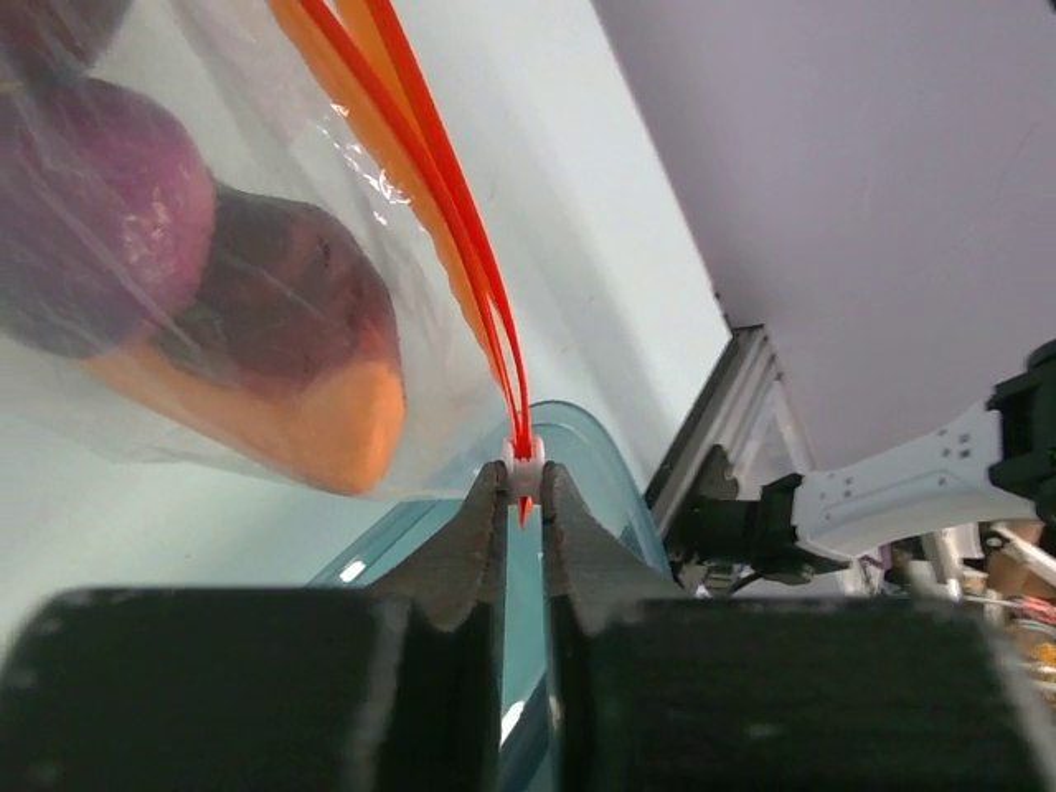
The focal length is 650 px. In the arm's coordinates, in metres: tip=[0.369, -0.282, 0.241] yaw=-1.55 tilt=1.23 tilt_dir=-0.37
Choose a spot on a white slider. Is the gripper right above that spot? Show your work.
White slider: pixel (523, 471)
Going straight down, the gripper lands at: (525, 477)
Gap right in the picture ≈ -0.005 m
Gap up in the picture ≈ 0.001 m
Picture right, in the arm's axes = (cos(yaw), sin(yaw)) = (cos(-1.55), sin(-1.55)) = (0.021, -1.000)
Picture up, in the arm's axes = (-sin(yaw), cos(yaw)) = (1.000, 0.021)
Move = gap right × picture right + gap up × picture up = -0.005 × (0.021, -1.000) + 0.001 × (1.000, 0.021) = (0.001, 0.005) m
Target = tip + move = (0.369, -0.282) + (0.001, 0.005) = (0.370, -0.277) m
Distance to move = √(0.001² + 0.005²) = 0.005 m
Lined up (within 0.02 m)? 0.005 < 0.02, so yes
